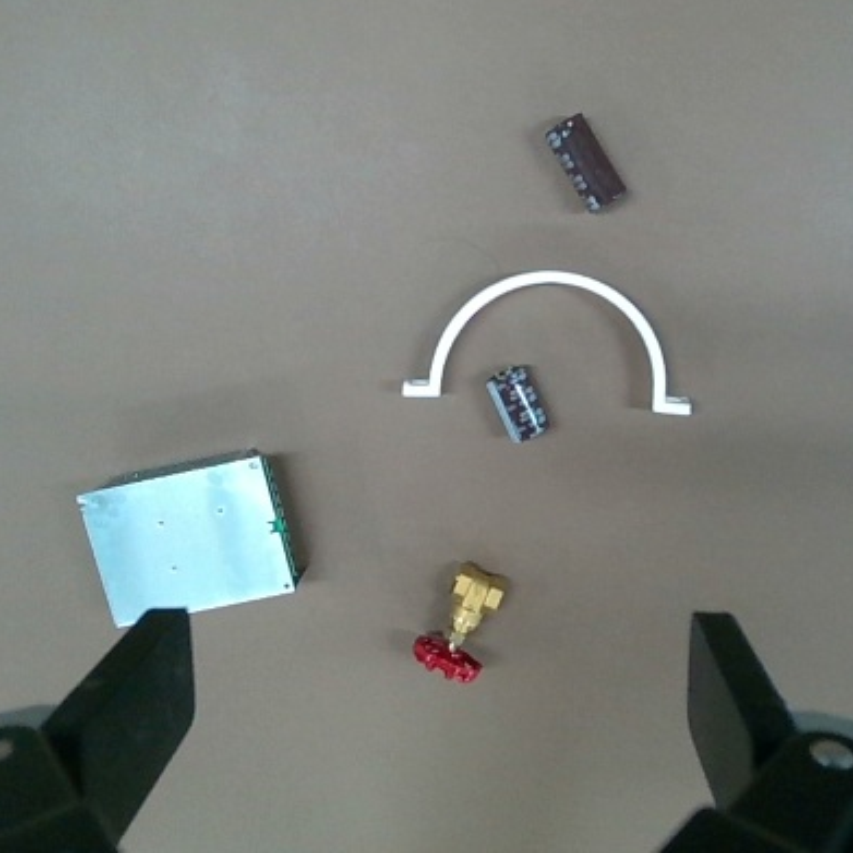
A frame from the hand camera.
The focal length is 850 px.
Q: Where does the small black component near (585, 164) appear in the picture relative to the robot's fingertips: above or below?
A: above
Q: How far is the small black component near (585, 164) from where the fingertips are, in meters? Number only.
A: 0.439
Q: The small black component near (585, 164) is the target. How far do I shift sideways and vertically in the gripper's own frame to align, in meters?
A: 0.071 right, then 0.142 up
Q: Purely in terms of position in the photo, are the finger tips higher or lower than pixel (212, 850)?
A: higher
